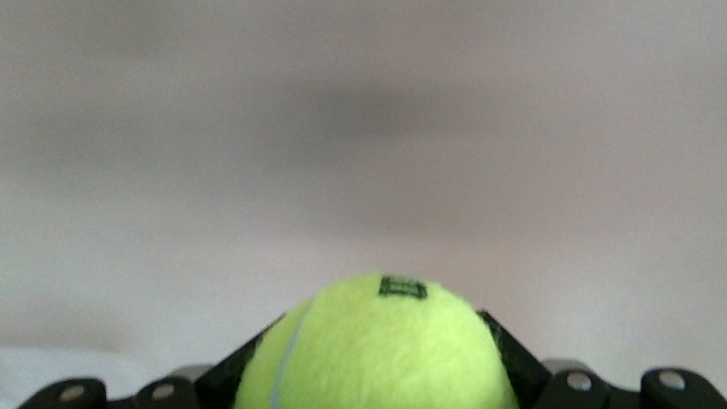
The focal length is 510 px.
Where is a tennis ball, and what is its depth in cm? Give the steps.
Pixel: (384, 363)
Opposite edges: (249, 361), (501, 361)
Apparent size = 501 - 249 = 252 px
Real size ~ 5.9 cm
Depth = focal length * real size / apparent size = 510 * 5.9 / 252 = 11.9 cm
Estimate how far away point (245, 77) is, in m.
0.362
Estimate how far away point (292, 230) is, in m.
0.429
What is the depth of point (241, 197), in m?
0.418
